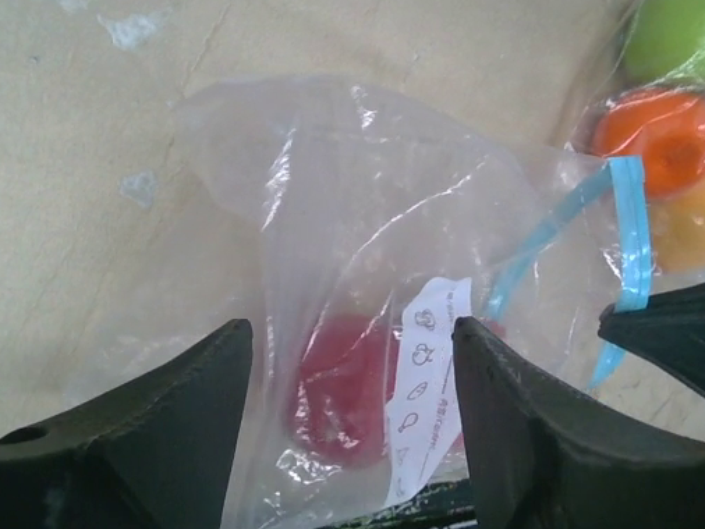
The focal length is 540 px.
Figure out the distance from the fingertips to the green fruit at <695, 29>. Tell me briefly. About 31 centimetres straight-line.
Say the depth of the white printed label at <422, 409>. Tell me briefly. The white printed label at <422, 409> sits about 24 centimetres away.
Does reaching the white printed label at <422, 409> mean moving the hand left or right? Tell me briefly. Right, that's it.
